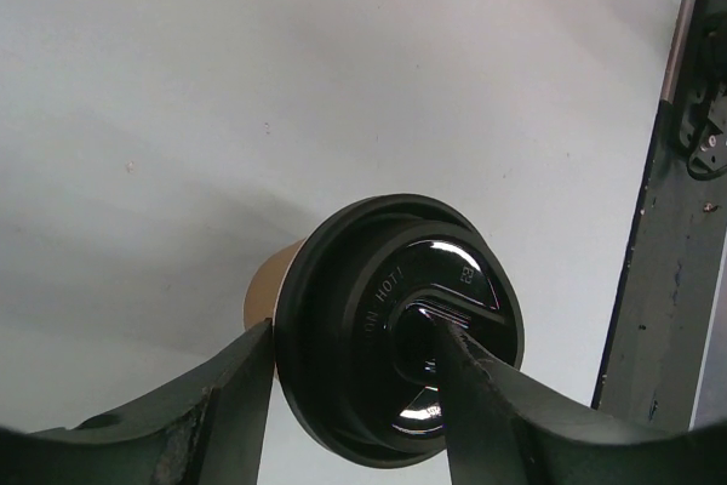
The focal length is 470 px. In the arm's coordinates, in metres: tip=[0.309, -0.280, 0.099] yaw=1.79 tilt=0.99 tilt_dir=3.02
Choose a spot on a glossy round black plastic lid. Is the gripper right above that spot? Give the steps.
Glossy round black plastic lid: at (396, 263)
Where the gripper would land: (353, 335)
Gap right in the picture ≈ 0.004 m
Gap up in the picture ≈ 0.022 m
Picture right, in the arm's axes = (cos(yaw), sin(yaw)) = (cos(1.79), sin(1.79)) = (-0.217, 0.976)
Picture up, in the arm's axes = (-sin(yaw), cos(yaw)) = (-0.976, -0.217)
Move = gap right × picture right + gap up × picture up = 0.004 × (-0.217, 0.976) + 0.022 × (-0.976, -0.217) = (-0.022, -0.001) m
Goal = tip + move = (0.309, -0.280) + (-0.022, -0.001) = (0.287, -0.281) m
Length of the move = √((-0.022)² + (-0.001)²) = 0.022 m
Lined up (within 0.02 m)? 0.022 ≥ 0.02, so no
